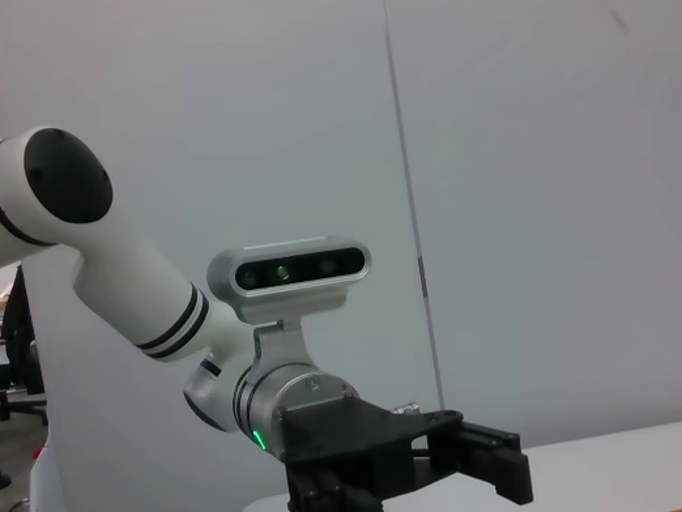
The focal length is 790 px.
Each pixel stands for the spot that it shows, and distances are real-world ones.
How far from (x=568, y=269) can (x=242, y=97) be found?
37.6 cm

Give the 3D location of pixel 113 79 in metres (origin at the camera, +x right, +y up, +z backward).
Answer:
(-0.221, 0.171, -0.781)

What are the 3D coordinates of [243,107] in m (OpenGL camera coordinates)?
(-0.096, 0.147, -0.789)

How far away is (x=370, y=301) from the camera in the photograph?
2.666ft

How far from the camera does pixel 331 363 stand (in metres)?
0.817

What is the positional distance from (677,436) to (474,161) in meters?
0.340

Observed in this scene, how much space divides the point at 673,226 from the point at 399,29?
0.347 m

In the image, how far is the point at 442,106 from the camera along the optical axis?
0.800 m

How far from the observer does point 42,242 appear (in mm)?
434

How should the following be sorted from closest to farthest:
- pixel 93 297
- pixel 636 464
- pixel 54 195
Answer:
pixel 54 195 → pixel 93 297 → pixel 636 464

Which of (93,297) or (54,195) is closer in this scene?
(54,195)

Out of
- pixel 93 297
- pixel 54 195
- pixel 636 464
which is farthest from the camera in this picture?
pixel 636 464

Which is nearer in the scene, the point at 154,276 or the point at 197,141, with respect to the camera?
the point at 154,276

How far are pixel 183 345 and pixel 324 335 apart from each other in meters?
0.312

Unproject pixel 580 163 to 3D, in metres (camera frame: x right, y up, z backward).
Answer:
(0.246, 0.095, -0.811)

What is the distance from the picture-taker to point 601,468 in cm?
73.1

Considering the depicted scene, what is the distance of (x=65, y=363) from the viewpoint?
2.629ft

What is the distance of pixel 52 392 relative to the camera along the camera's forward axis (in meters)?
0.803

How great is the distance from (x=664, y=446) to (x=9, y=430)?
3614 millimetres

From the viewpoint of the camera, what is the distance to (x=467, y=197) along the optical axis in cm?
80.9

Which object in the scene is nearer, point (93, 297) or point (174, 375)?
point (93, 297)

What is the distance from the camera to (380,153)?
0.800 m

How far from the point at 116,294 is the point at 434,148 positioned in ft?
1.375
